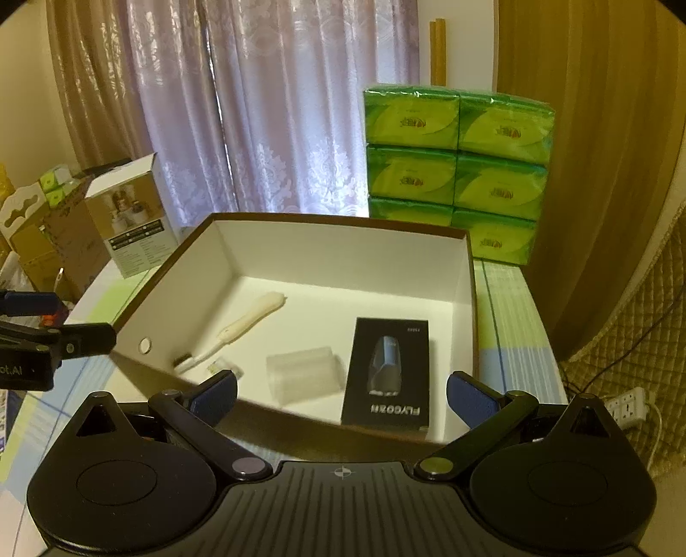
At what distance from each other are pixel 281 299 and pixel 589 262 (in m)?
0.680

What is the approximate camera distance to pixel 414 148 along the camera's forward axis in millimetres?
403

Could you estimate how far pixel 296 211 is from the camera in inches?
59.97

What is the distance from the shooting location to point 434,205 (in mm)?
446

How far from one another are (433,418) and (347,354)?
0.412 ft

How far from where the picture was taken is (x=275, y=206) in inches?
57.81

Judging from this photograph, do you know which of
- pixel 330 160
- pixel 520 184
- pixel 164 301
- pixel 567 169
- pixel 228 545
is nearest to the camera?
pixel 228 545

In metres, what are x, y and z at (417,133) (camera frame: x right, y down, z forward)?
(0.102, -0.222, 0.388)

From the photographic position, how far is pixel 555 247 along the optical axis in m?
0.568

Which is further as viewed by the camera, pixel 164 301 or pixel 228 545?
pixel 164 301

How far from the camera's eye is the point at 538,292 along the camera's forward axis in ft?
2.150

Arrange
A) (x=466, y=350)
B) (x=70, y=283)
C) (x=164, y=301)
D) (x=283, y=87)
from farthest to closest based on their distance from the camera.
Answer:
1. (x=283, y=87)
2. (x=70, y=283)
3. (x=164, y=301)
4. (x=466, y=350)

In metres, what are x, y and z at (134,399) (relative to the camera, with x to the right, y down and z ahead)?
(-0.269, 0.134, 0.338)

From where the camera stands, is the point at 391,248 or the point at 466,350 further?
the point at 391,248

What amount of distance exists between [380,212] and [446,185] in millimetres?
112

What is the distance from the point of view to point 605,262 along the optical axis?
57.5 cm

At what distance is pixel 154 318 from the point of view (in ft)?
1.074

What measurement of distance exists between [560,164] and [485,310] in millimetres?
328

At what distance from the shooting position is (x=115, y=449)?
0.051 metres

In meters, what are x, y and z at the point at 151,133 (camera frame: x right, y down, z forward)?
(-0.918, -0.785, 1.202)

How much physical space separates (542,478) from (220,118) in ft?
4.877

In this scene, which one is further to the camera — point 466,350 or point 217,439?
point 466,350

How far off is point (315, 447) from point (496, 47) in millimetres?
566
